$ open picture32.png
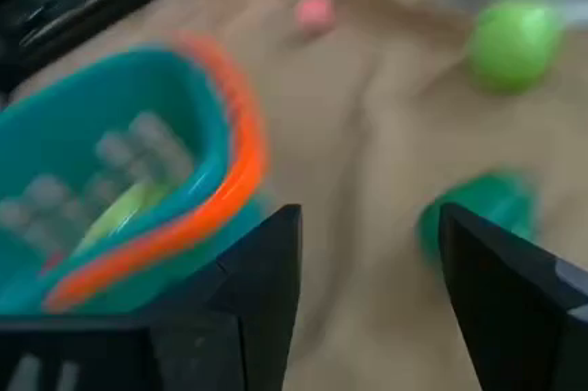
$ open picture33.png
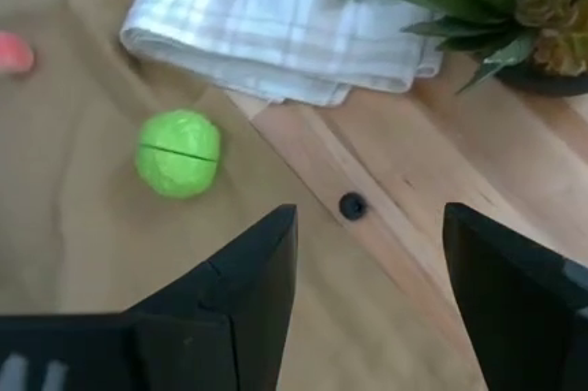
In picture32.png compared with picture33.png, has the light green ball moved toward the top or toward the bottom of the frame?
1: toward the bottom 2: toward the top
2: toward the top
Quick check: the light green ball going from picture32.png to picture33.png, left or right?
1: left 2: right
1: left
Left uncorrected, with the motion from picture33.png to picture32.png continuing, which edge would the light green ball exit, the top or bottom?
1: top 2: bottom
1: top
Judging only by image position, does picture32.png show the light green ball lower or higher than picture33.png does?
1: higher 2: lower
1: higher
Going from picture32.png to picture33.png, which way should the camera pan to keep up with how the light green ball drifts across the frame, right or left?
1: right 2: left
2: left
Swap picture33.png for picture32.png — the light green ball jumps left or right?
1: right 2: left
1: right
